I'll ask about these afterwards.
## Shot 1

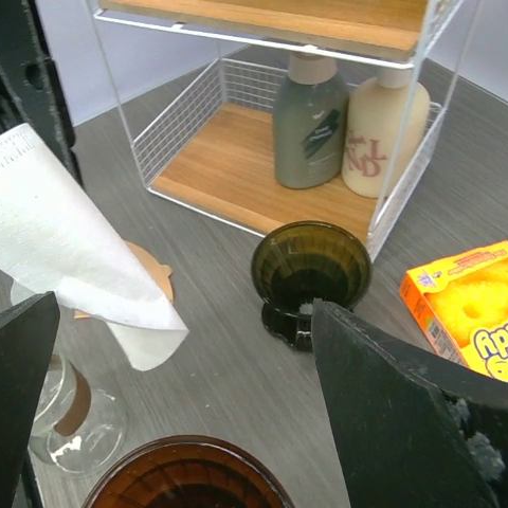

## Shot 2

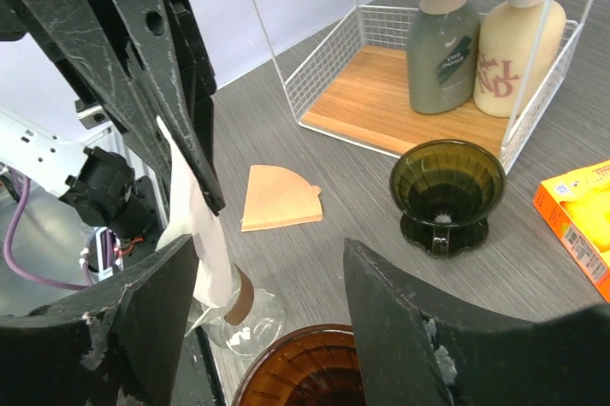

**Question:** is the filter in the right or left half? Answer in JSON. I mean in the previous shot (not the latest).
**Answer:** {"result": "left"}

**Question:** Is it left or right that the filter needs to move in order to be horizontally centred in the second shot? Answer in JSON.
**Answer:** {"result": "right"}

